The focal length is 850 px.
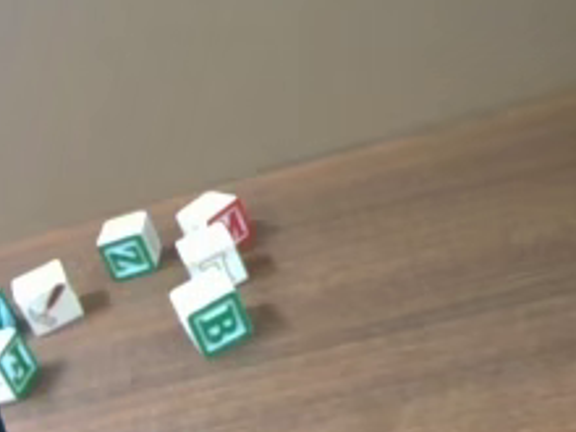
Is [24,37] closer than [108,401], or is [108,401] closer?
[108,401]

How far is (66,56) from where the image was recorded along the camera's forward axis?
2.064 ft

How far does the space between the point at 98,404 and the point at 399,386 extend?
0.544 feet

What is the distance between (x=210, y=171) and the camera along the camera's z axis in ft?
2.190

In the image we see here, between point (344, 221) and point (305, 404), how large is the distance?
16.5 centimetres

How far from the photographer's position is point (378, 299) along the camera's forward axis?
0.459 m

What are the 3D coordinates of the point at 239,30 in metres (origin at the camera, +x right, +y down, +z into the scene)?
(-0.033, -0.133, 0.608)

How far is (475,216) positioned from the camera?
0.498 metres

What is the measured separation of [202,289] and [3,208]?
0.930ft

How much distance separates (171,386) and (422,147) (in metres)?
0.249

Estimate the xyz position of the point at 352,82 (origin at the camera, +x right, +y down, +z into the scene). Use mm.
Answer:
(49, -99, 621)

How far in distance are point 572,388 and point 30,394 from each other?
0.984 feet

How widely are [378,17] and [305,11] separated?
0.171 feet

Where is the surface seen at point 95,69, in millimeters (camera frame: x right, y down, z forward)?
(-136, -107, 632)

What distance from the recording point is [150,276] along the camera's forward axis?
0.573 m

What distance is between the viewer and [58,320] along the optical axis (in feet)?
1.811

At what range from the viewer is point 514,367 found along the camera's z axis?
37.7 centimetres

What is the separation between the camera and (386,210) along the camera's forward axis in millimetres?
542

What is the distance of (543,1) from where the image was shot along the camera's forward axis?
579 millimetres
